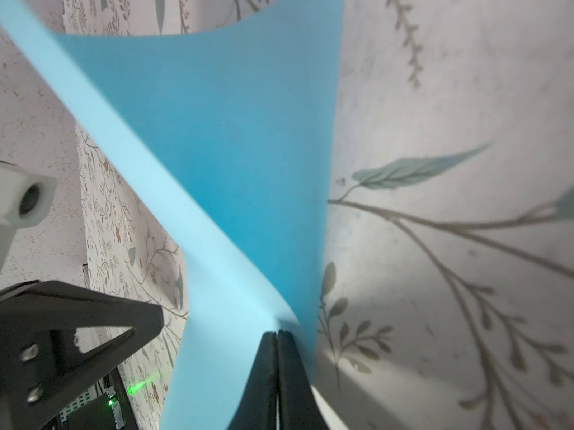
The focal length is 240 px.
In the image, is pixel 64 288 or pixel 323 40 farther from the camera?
pixel 64 288

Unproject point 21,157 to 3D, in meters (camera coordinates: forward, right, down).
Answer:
(0.401, -0.459, -0.094)

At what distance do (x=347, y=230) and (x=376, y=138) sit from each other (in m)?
0.03

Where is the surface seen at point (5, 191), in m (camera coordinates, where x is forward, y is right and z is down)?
(0.124, -0.151, -0.012)

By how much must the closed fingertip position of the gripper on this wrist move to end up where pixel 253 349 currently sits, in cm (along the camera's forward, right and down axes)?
(1.7, -1.2, 1.0)

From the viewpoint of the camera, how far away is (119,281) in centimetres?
29.6

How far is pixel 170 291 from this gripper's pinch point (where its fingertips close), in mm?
121

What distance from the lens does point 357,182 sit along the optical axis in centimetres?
6.8

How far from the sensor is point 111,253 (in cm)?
30.7

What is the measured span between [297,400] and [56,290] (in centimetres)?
17.2

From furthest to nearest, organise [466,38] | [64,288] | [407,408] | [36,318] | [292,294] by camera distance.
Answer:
[64,288] → [36,318] → [292,294] → [407,408] → [466,38]

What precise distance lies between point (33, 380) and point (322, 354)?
6.22 inches

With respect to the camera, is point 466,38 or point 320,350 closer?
point 466,38

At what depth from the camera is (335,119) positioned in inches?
2.70

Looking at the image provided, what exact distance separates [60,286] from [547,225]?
0.23 meters

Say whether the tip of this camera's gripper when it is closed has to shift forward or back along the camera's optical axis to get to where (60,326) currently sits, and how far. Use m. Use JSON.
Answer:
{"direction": "forward", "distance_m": 0.035}

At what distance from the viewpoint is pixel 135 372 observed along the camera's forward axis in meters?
0.30

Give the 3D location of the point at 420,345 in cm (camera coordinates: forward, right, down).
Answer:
(6.4, 3.4, 3.2)

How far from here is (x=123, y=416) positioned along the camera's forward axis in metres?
0.35

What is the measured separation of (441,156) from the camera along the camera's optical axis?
0.05m

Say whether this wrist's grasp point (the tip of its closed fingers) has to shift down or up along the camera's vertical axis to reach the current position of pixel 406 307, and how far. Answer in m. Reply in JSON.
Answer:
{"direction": "up", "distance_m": 0.026}

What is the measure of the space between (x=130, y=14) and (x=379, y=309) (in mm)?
226

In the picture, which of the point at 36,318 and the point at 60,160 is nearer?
the point at 36,318

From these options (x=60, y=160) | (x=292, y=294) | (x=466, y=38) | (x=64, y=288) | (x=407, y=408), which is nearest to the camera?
(x=466, y=38)

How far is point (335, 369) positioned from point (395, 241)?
49mm

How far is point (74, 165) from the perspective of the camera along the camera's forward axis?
456mm

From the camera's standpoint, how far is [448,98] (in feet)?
0.17
